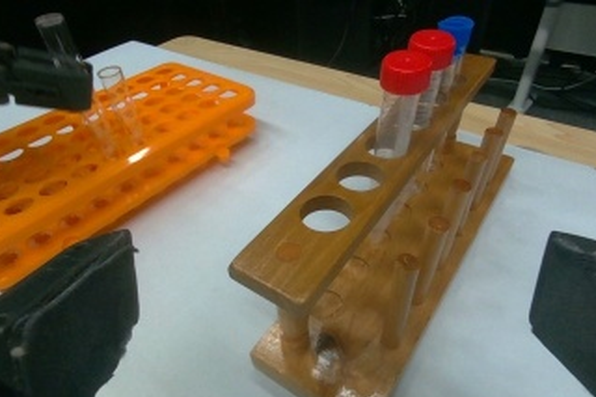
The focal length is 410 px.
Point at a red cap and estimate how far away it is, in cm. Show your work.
Pixel: (433, 41)
Edges: (418, 31), (451, 59)
Span in the image = sqrt((451 - 418)^2 + (59 - 31)^2) = 43 px
Actual span: about 2.1 cm
Depth = focal length * actual span / span in the image = 410 * 2.1 / 43 = 20.0 cm
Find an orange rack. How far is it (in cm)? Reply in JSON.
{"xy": [25, 192], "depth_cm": 25.8}
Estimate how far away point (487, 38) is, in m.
1.920
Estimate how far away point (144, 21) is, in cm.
133.3
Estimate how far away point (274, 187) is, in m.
0.325
